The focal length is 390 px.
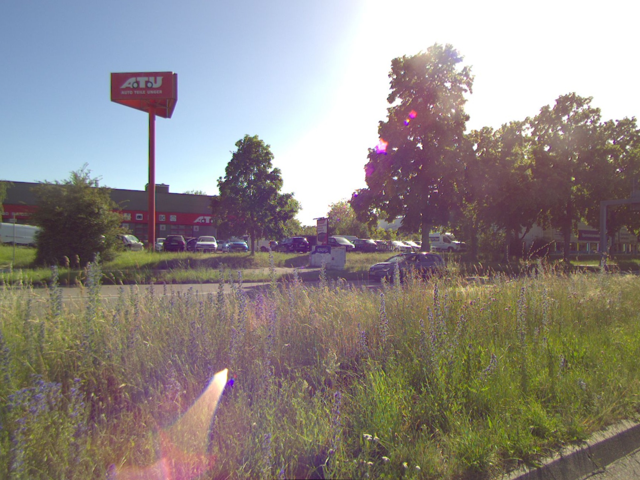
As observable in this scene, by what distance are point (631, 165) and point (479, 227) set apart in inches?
728

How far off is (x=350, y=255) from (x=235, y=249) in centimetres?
953

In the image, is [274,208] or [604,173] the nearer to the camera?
[274,208]

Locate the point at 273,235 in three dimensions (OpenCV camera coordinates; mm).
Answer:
(-3593, -307, 30450)

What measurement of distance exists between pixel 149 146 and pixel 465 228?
29.4 m

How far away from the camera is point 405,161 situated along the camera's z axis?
28.0 m

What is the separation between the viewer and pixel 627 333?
556cm

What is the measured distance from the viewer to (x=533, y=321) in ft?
19.0

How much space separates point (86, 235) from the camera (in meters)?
24.8

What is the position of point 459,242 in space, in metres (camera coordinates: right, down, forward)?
(15.94, 0.23, 45.24)

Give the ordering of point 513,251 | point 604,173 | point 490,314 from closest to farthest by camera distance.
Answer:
point 490,314 → point 604,173 → point 513,251

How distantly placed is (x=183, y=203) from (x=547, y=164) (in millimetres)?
43991

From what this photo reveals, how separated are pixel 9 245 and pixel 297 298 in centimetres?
3513

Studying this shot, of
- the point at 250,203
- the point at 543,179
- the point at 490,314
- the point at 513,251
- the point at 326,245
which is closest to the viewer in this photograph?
the point at 490,314

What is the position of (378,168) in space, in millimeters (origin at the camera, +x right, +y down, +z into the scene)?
(4263, -5028, 28939)

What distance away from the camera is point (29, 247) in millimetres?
29949

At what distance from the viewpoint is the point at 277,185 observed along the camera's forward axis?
29964 mm

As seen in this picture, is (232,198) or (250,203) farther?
(232,198)

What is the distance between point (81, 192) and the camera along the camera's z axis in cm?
2485

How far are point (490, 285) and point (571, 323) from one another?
4.38ft

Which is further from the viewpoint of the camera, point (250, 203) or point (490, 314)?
point (250, 203)

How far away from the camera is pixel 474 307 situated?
5458 millimetres

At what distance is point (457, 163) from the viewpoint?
2783cm
